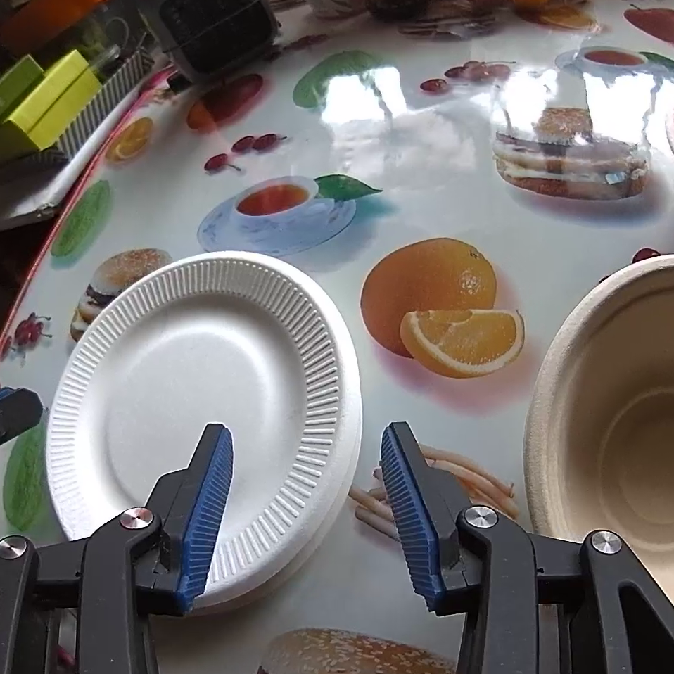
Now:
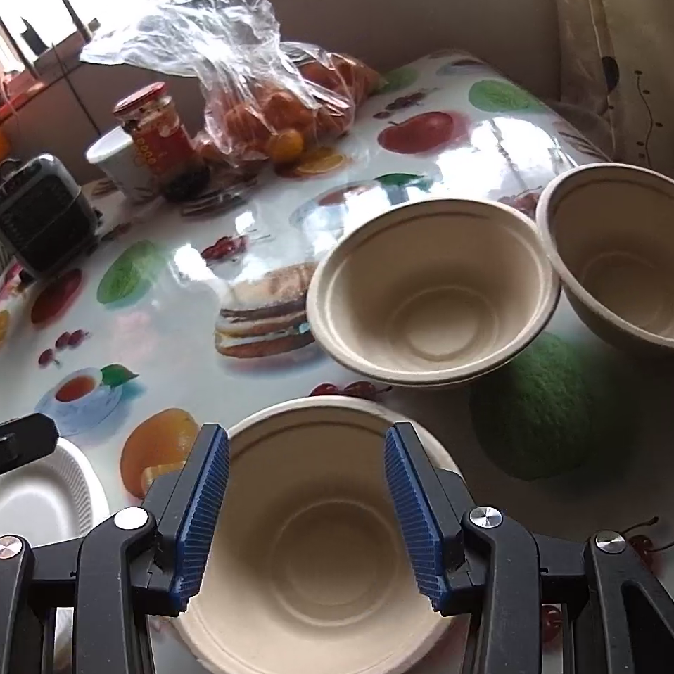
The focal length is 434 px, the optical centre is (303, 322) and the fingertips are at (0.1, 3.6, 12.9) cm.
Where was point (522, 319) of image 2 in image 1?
out of view
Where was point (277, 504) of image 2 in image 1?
[621, 387]
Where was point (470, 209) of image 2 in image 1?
out of view
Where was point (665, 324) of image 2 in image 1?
out of view
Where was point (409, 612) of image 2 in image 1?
out of view
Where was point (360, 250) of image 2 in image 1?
out of view
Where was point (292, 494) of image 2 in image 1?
[640, 375]
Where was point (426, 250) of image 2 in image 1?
out of view
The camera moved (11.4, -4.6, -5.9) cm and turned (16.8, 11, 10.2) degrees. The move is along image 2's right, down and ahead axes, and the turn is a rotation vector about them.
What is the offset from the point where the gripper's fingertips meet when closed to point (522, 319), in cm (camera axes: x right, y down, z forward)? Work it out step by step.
In image 1: out of view, so can't triangulate
Depth ≈ 19.9 cm
Right of the camera ≈ 11.1 cm
Down from the camera ≈ -0.2 cm
From the fingertips = (right, down, depth) - fingertips = (11.1, -0.2, 19.9) - (0.1, 3.6, 12.9) = (11.0, -3.8, 7.0) cm
Would closing now pinch that exact spot? no
